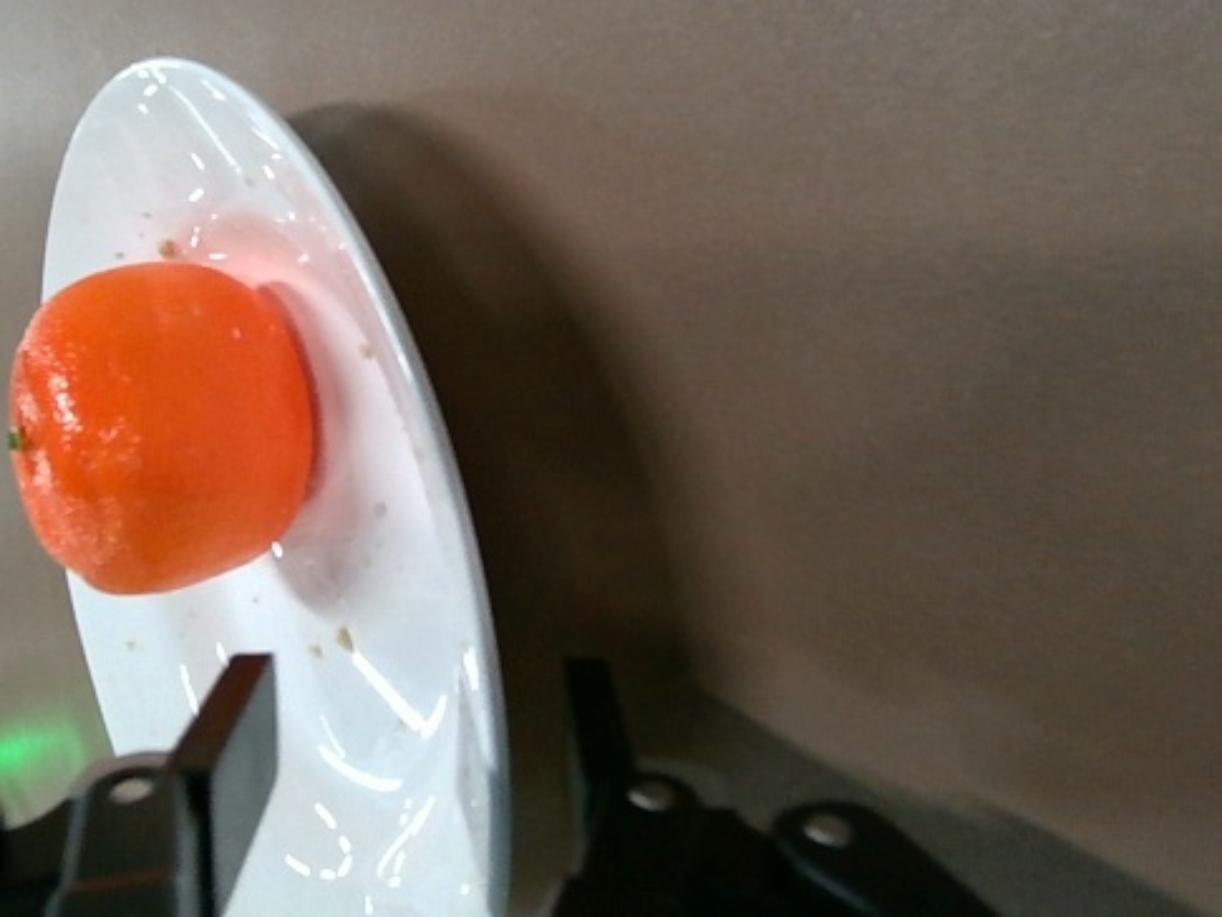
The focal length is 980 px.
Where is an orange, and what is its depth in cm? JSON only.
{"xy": [159, 427], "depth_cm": 20.0}
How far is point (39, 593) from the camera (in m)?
0.52
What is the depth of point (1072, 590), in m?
0.11
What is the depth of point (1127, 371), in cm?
10.0
